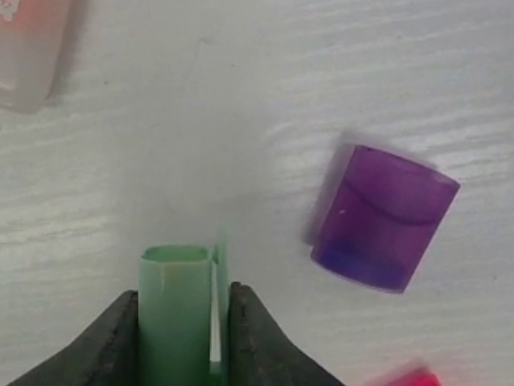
Would a ruler show the purple cap at (x=392, y=201) as wider than 10 mm? Answer: Yes
How far back from the lens is the purple cap at (x=392, y=201)? Answer: Roughly 149 mm
